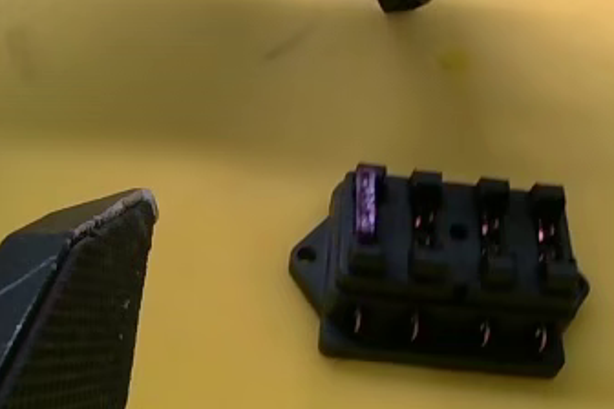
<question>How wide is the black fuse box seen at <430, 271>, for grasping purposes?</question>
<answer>Approximately 4.7 centimeters</answer>
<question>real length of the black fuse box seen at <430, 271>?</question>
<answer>Approximately 7.7 centimeters</answer>
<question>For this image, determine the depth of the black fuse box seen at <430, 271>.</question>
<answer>Approximately 16.8 centimeters</answer>
